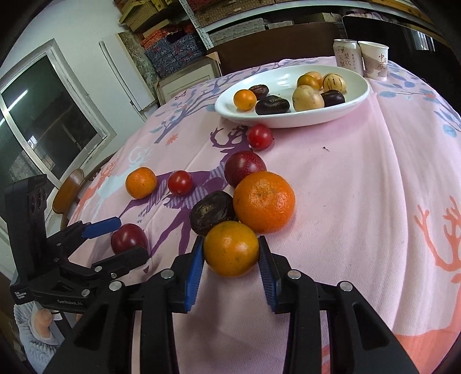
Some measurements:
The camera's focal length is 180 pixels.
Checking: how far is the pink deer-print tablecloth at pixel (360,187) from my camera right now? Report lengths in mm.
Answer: 122mm.
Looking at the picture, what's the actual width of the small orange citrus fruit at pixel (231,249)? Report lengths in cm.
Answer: 3.6cm.
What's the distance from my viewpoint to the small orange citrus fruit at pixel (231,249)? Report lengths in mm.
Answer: 101mm.
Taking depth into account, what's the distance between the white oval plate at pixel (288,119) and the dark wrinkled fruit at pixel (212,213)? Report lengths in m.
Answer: 0.124m.
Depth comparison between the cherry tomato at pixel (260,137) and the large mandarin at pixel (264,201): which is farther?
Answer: The cherry tomato.
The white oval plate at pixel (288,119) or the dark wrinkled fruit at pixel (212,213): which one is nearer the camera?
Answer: The dark wrinkled fruit.
